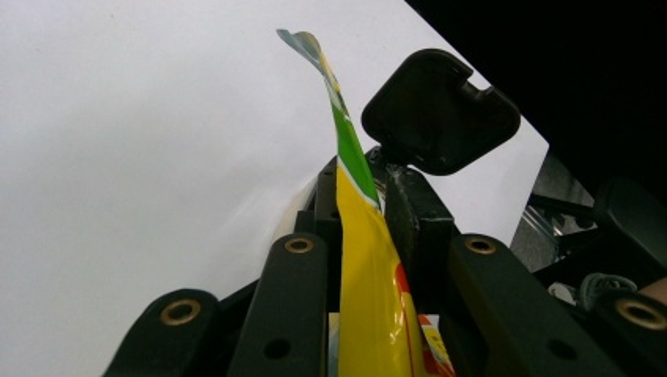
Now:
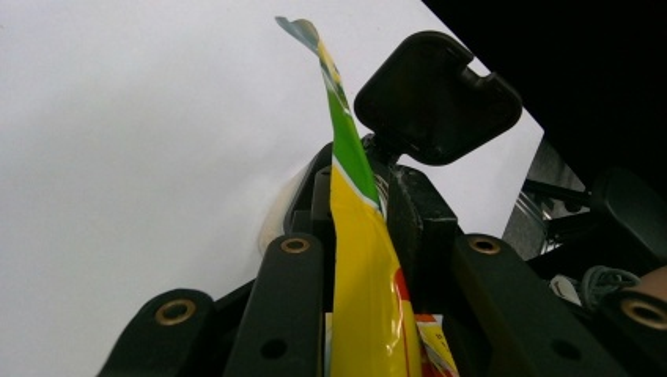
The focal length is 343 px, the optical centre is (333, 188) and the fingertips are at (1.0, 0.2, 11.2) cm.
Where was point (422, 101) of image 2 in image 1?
[425, 113]
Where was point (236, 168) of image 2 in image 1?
[249, 179]
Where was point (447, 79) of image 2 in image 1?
[448, 92]
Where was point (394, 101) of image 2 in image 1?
[399, 114]
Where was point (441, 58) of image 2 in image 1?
[442, 73]
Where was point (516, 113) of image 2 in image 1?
[515, 125]
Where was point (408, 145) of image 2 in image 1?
[413, 156]
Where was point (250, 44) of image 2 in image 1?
[263, 64]
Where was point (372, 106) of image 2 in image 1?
[378, 119]
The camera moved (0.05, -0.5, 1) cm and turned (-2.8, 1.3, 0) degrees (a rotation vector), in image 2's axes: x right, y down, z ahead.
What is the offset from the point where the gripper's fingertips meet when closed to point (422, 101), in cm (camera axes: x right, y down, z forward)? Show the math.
Same point in image 1: (425, 113)
Lens distortion: small
Corrected for the turn = (425, 113) rotated by (2.8, -1.3, 0) degrees = (418, 96)
Disparity in y = 96 - 101 = -5 px, too small to triangulate
Depth ~ 18.4 cm
Right of the camera = (x - centre x) * depth / focal length = (422 - 333) * 18.4 / 343 = 4.8 cm
Down from the camera = (y - centre y) * depth / focal length = (101 - 188) * 18.4 / 343 = -4.7 cm
Offset = (right, down, depth) - fingertips = (4.8, -4.7, 18.4) - (1.0, 0.2, 11.2) = (3.8, -4.9, 7.2) cm
Between the fingers? no
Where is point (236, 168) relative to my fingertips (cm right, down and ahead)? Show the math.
Same point in image 1: (249, 179)
Lens distortion: small
Corrected for the turn = (249, 179) rotated by (2.8, -1.3, 0) degrees = (240, 162)
Disparity in y = 162 - 168 = -6 px, too small to triangulate
Depth ~ 26.3 cm
Right of the camera = (x - centre x) * depth / focal length = (236 - 333) * 26.3 / 343 = -7.4 cm
Down from the camera = (y - centre y) * depth / focal length = (168 - 188) * 26.3 / 343 = -1.5 cm
Offset = (right, down, depth) - fingertips = (-7.4, -1.5, 26.3) - (1.0, 0.2, 11.2) = (-8.4, -1.7, 15.1) cm
Between the fingers? no
